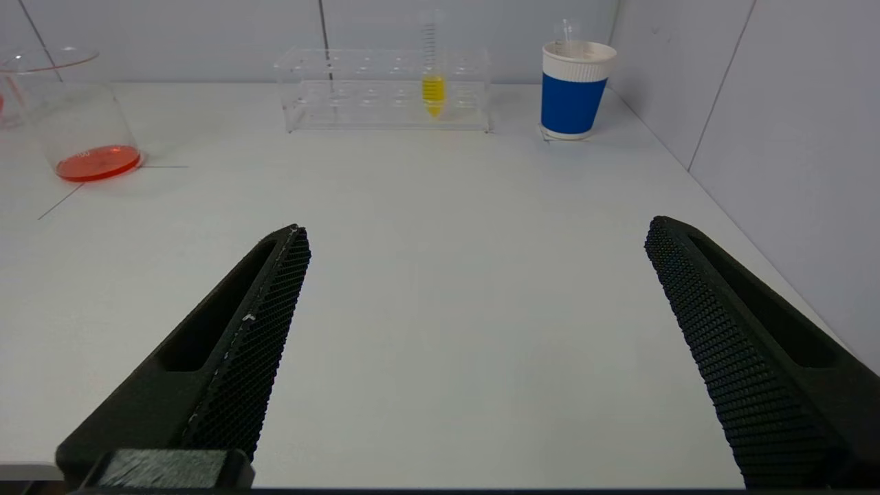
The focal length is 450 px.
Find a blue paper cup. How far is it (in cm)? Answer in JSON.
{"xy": [579, 69], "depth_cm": 44.7}
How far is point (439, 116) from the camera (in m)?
0.52
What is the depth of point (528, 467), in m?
0.21
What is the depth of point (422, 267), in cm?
33.1
